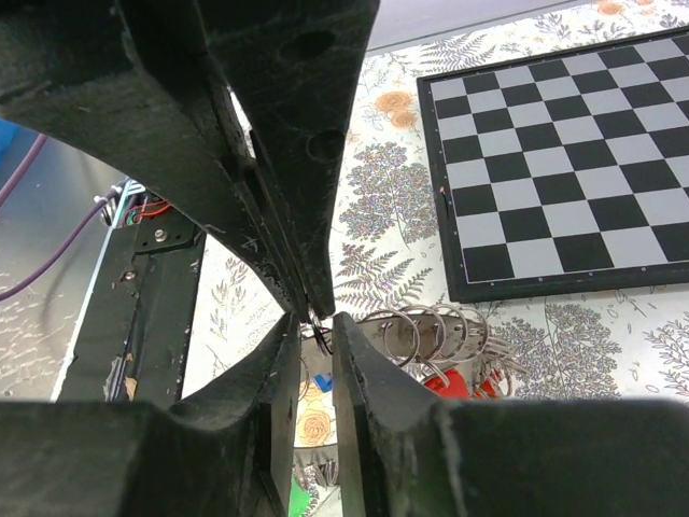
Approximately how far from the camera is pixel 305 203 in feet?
0.36

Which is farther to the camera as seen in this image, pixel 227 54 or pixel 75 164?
pixel 75 164

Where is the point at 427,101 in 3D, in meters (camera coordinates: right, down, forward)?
(0.093, -0.177, 0.535)

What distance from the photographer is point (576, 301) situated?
14.58 inches

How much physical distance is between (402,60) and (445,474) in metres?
0.66

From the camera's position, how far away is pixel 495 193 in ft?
1.40

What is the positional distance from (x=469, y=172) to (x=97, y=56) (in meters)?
0.42

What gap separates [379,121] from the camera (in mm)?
559

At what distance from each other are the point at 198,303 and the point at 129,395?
0.10m

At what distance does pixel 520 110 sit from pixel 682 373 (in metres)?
0.29

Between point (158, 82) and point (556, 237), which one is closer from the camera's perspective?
point (158, 82)

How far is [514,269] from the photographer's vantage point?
14.77 inches

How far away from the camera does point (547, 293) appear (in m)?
0.37

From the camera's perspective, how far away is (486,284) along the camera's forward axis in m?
0.37

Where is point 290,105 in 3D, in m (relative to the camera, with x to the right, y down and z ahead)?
(-0.010, -0.026, 0.080)

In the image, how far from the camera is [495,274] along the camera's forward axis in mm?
376

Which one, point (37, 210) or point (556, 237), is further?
point (37, 210)

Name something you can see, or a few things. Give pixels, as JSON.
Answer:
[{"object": "ring", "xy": [317, 324]}]
